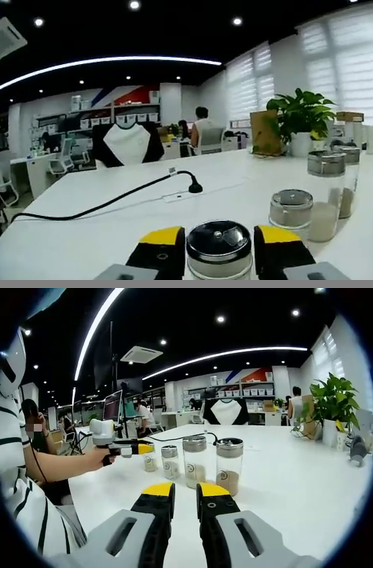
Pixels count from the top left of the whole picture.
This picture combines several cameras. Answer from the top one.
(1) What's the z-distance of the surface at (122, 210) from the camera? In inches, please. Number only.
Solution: 13.3
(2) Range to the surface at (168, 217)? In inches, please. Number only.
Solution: 11.7
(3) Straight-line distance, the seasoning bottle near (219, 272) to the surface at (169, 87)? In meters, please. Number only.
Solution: 5.478
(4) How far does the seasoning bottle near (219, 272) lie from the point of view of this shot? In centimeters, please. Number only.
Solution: 8.0
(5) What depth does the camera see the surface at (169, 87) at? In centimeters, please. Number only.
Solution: 523.8
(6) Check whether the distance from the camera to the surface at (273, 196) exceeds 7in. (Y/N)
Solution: N.
